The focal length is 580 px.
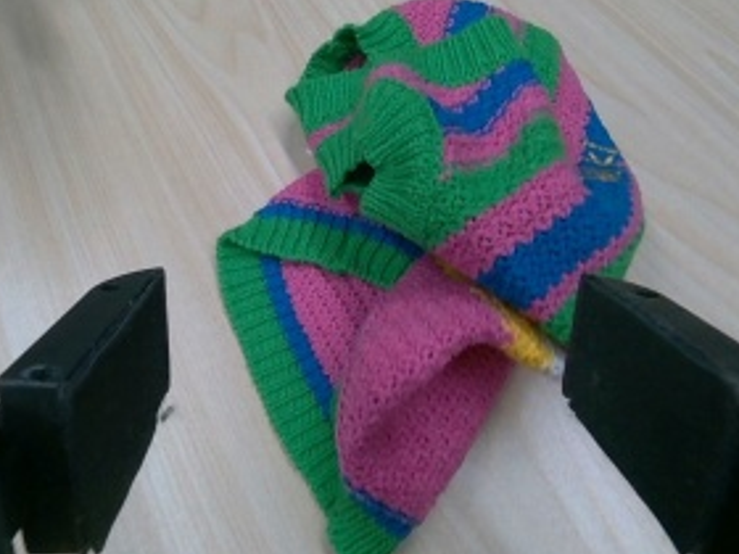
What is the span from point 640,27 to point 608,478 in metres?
0.201

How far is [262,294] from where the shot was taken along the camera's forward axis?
0.212 m

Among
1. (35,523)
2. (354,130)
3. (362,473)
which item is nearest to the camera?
(35,523)

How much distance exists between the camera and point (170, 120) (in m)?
0.249

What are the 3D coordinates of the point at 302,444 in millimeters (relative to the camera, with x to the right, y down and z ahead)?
(-23, 55, 190)

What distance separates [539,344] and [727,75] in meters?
0.180

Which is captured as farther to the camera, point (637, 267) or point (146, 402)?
point (637, 267)

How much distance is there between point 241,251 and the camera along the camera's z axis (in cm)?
21.6

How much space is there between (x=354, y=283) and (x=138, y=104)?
5.36 inches

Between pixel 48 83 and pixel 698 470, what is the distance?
293 mm

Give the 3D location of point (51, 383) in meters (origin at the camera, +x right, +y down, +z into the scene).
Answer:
(-0.035, 0.012, 0.060)

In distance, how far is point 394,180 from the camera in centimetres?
16.9

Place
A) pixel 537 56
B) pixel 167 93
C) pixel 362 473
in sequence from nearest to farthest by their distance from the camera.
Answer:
pixel 362 473, pixel 537 56, pixel 167 93

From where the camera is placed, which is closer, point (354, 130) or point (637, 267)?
point (354, 130)

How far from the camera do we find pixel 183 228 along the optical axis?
227 mm

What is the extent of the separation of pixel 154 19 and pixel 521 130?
201mm

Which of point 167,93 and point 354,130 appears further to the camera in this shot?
point 167,93

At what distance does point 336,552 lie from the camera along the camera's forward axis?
17.9cm

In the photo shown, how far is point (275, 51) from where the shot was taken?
0.871ft

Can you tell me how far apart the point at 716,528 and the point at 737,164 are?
21.2 cm

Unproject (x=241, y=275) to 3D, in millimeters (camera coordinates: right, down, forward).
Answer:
(-49, -1, 214)

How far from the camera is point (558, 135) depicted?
0.179 m

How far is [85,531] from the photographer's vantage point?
0.066m
